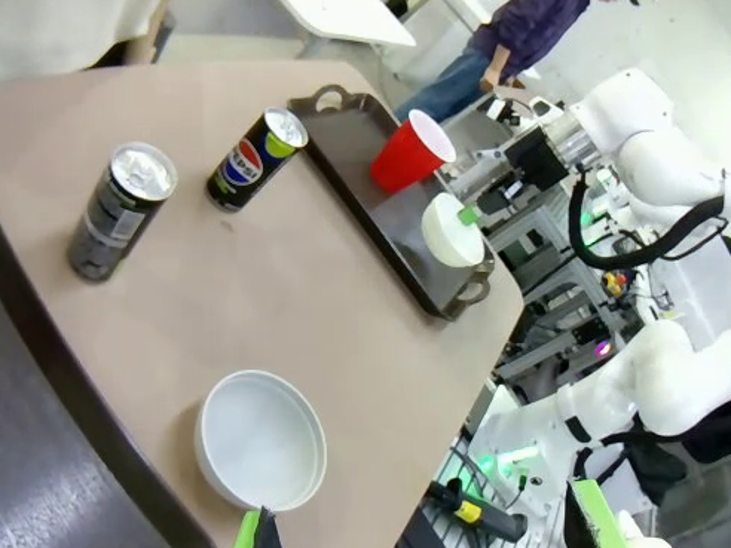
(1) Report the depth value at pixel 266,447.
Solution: 16.7 inches.
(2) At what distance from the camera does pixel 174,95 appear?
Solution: Its depth is about 23.0 inches.
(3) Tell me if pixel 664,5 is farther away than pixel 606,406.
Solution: yes
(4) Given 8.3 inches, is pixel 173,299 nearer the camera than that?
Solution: no
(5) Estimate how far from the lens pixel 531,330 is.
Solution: About 106.7 inches.
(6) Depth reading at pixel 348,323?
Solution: 23.7 inches.
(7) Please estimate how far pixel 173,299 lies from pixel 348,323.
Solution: 8.5 inches or so.
